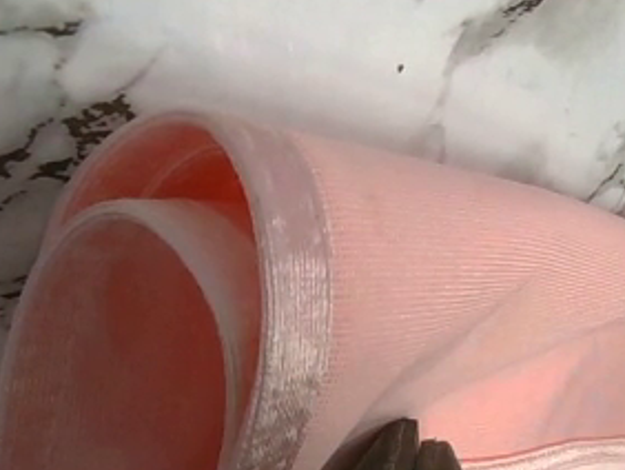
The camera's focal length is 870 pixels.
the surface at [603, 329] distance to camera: 6.8 in.
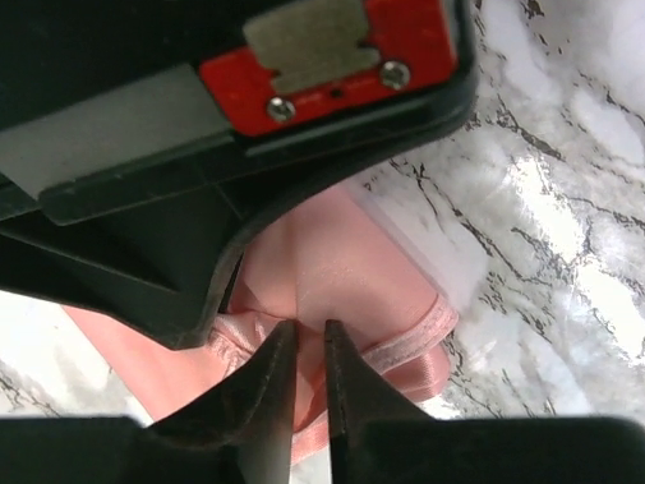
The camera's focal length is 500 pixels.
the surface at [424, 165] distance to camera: 5.4 in.
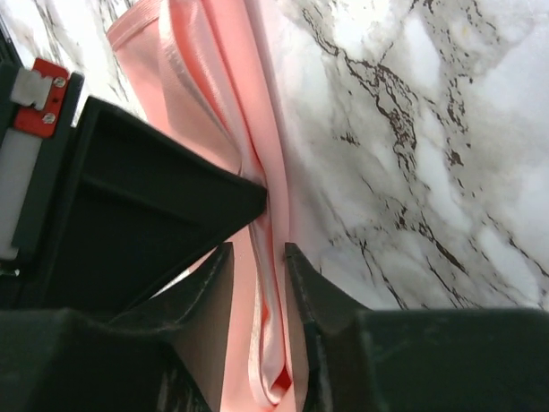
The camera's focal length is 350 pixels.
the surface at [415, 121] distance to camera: 4.3 in.
